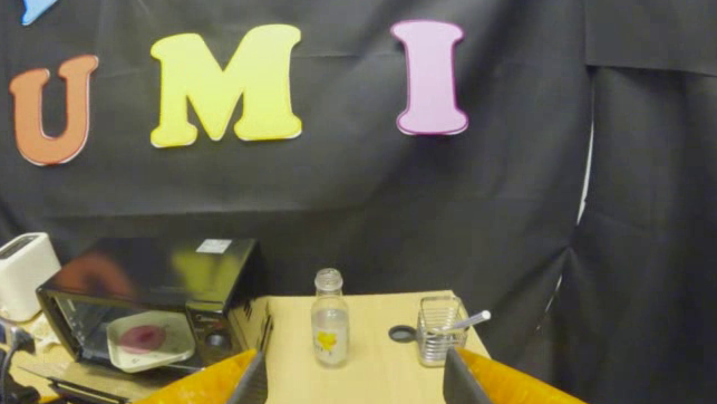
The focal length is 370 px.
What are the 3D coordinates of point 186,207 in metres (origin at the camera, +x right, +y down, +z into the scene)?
(-0.405, 0.010, 0.775)

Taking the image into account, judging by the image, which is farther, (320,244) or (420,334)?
(320,244)

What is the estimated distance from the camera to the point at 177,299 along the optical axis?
413mm

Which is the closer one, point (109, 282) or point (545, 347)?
point (109, 282)

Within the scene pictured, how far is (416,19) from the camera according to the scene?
71.1 centimetres

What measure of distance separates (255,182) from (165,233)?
0.28m

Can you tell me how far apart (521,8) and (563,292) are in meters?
0.87

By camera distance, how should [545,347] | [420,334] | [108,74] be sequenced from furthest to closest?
[545,347], [108,74], [420,334]

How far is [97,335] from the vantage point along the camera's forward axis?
0.47m

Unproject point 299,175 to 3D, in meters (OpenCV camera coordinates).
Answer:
(-0.131, -0.067, 0.784)

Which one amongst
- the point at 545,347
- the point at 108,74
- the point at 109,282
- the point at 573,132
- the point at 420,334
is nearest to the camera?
the point at 109,282

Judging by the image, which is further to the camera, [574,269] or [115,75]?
[574,269]

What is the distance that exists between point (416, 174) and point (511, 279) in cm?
42.8

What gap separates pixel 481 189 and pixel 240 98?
0.60 metres

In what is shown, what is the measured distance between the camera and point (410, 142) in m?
0.78

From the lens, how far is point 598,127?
0.74m

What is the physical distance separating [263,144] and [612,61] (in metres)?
0.86

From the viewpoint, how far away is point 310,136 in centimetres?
76.5

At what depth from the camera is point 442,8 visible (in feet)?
2.30

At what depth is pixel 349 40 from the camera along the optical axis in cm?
71.9

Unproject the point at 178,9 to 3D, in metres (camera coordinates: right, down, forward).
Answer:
(-0.416, -0.524, 0.648)

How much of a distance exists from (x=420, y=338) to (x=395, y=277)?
1.027ft

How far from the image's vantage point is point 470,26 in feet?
2.33
